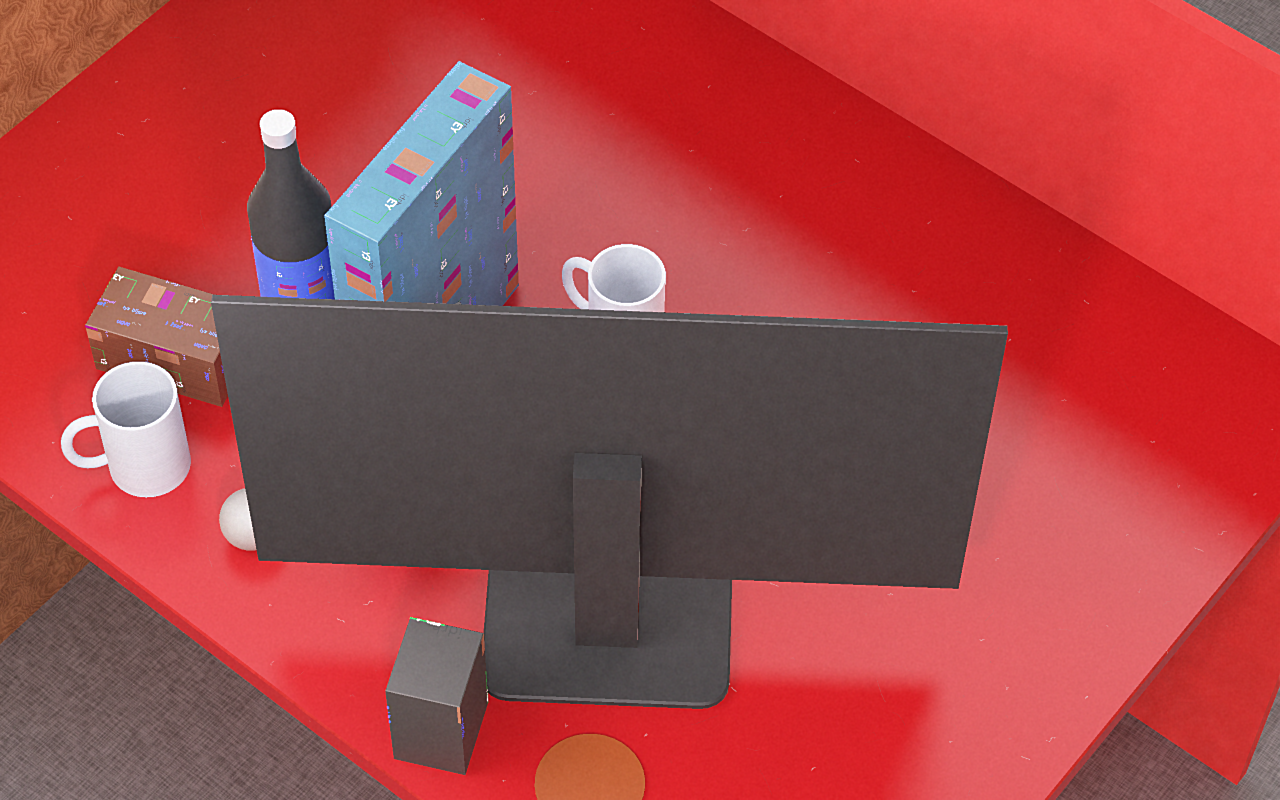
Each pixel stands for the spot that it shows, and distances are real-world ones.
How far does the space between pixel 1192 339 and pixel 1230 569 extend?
0.847ft

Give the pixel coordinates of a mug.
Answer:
(136, 430)

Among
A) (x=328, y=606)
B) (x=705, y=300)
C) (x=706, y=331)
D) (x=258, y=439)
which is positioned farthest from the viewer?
(x=705, y=300)

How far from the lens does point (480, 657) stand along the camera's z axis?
8.134 feet

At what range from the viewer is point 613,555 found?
2466 mm

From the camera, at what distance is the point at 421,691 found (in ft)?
7.99

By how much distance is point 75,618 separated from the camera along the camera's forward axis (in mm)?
3506

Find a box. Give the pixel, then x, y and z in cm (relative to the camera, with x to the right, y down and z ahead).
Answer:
(437, 695), at (-16.9, 24.6, 243.4)

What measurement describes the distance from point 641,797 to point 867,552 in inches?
11.30

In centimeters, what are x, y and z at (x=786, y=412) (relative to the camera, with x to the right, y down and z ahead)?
(11.7, 1.0, 232.8)

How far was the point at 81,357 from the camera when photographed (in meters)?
2.78

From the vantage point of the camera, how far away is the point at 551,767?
8.301 ft

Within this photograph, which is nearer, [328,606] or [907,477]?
[907,477]

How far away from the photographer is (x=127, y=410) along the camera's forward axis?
2691 millimetres

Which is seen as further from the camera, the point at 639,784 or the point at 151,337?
the point at 151,337

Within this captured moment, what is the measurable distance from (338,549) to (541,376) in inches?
12.83

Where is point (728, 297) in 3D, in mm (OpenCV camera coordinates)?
(86, -99, 2827)

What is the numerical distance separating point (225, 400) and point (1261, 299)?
98.4 centimetres

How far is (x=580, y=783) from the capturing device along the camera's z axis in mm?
2522
